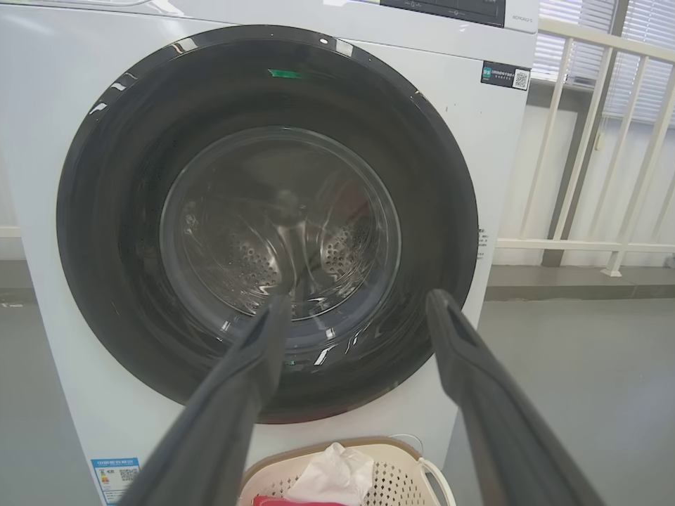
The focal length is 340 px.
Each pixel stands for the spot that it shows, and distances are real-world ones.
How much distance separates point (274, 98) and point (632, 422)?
1.184 metres

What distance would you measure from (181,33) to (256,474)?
0.600 metres

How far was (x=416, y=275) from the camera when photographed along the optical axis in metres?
0.482

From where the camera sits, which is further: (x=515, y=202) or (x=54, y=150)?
(x=515, y=202)

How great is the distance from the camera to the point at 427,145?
40.1cm

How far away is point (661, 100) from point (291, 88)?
5.779 ft

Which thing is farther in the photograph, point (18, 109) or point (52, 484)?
point (52, 484)

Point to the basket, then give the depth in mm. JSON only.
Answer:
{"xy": [401, 477], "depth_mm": 550}

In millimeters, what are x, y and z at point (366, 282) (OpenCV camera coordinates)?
(46, 46, 519)

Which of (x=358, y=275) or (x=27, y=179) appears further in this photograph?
(x=358, y=275)

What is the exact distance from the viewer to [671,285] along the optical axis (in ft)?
4.983

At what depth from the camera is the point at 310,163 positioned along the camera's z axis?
1.478 feet

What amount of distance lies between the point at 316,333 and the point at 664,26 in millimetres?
1920

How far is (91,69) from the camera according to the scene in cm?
35.5

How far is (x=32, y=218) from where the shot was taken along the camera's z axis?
385 mm

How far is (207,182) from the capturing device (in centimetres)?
44.6

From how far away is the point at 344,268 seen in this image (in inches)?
20.46

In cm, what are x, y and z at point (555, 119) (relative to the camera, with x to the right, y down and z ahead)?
(89.1, -54.8, 133.9)
